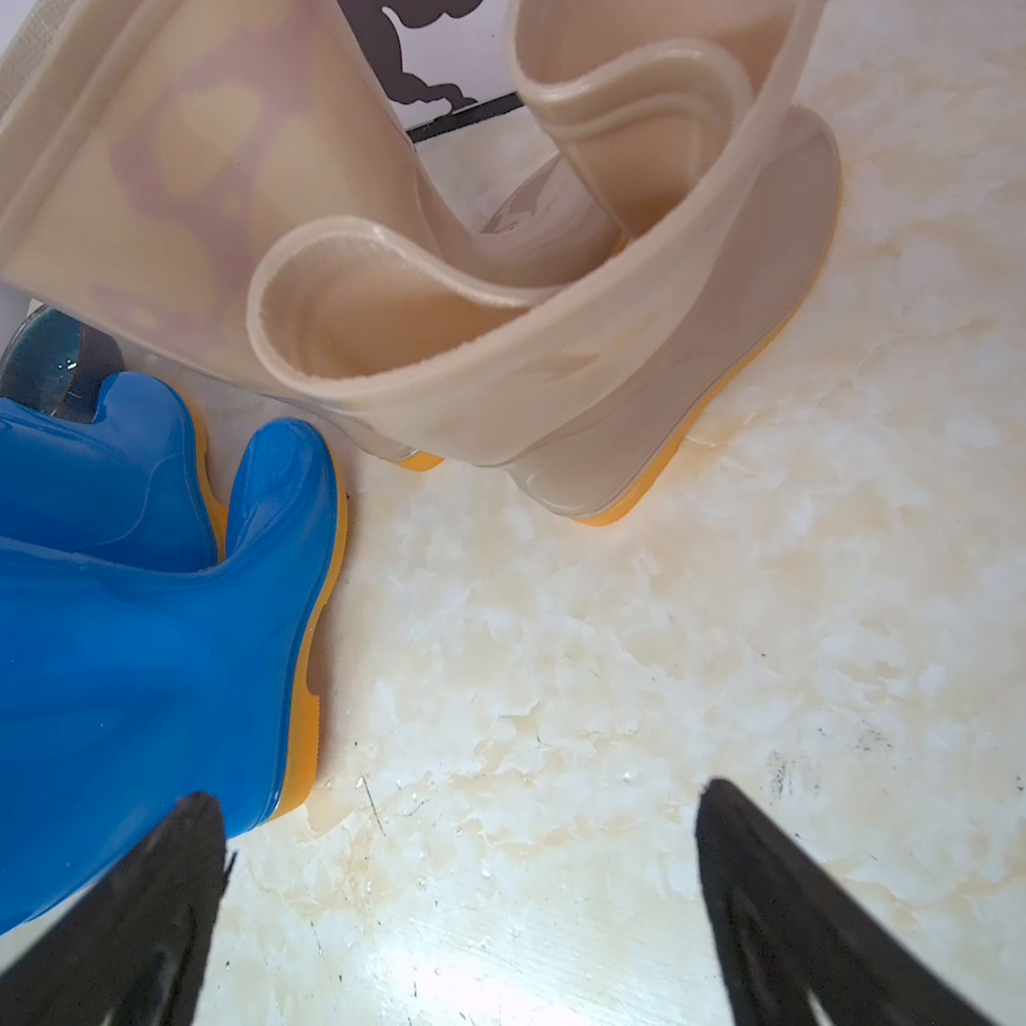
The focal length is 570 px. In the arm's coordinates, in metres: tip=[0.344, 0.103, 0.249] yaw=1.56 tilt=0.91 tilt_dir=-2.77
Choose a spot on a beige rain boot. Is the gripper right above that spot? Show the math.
Beige rain boot: pixel (169, 130)
Going straight down, the gripper lands at: (662, 756)
Gap right in the image ≈ -0.113 m
Gap up in the image ≈ 0.200 m
Image right, in the arm's axes = (cos(yaw), sin(yaw)) = (cos(1.56), sin(1.56)) = (0.011, 1.000)
Image up, in the arm's axes = (-sin(yaw), cos(yaw)) = (-1.000, 0.011)
Move = gap right × image right + gap up × image up = -0.113 × (0.011, 1.000) + 0.200 × (-1.000, 0.011) = (-0.201, -0.111) m
Target = tip + move = (0.344, 0.103) + (-0.201, -0.111) = (0.143, -0.008) m
Distance to move = √((-0.201)² + (-0.111)²) = 0.230 m
Lined up (within 0.02 m)? 0.230 ≥ 0.02, so no
